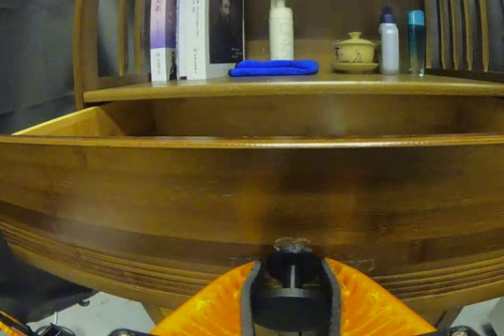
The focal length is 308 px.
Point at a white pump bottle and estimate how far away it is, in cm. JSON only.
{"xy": [281, 23], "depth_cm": 50.9}
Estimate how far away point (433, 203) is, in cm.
14.7
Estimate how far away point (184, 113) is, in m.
0.42
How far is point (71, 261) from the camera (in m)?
0.17
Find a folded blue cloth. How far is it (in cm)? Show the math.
Location: (273, 68)
Endpoints: (232, 69), (318, 66)
Size in the image = √((318 − 232)² + (69 − 66)²) = 86 px
Real size ≈ 14.2 cm
Distance from the camera = focal length × real size / size in the image = 308 × 14.2 / 86 = 50.9 cm
